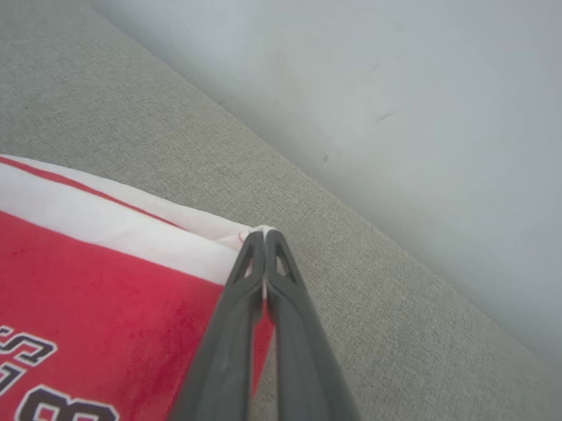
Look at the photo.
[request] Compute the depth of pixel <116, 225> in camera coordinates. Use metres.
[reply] 0.137 m
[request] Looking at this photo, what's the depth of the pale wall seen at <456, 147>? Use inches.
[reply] 10.5 in
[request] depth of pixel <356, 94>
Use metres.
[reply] 0.297 m
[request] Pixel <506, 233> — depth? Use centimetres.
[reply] 28.0 cm
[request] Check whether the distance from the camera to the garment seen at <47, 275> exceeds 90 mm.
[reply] yep
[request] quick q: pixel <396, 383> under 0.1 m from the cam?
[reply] nope
